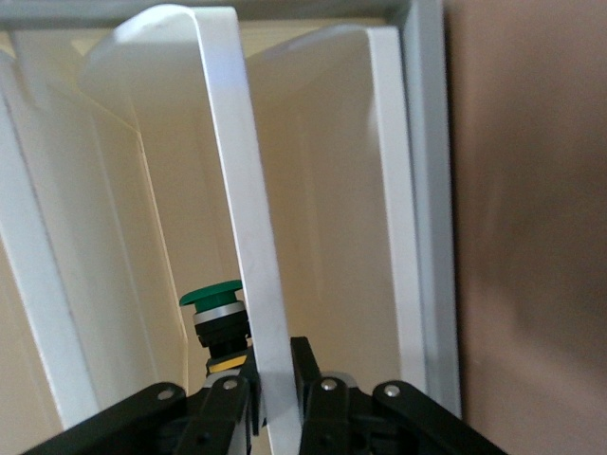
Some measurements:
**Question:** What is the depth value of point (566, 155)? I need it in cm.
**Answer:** 10.6

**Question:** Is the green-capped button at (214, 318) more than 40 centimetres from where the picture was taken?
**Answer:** No.

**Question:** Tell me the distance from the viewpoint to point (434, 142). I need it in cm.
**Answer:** 14.7

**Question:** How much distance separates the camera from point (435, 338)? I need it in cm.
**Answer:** 16.1

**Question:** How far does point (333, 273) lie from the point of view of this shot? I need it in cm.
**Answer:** 24.8

